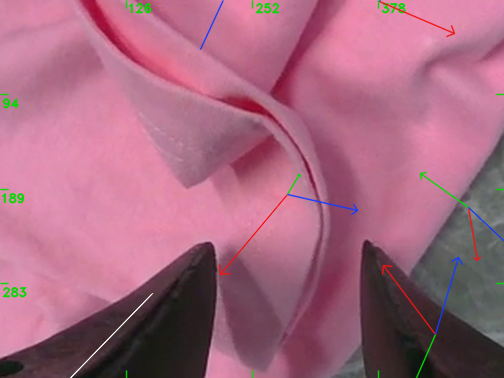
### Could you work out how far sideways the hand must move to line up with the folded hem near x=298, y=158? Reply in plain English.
Roughly 0.3 cm to the right for the folded hem near x=298, y=158.

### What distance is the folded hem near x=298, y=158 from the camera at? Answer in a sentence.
It's roughly 14.2 cm from the lens.

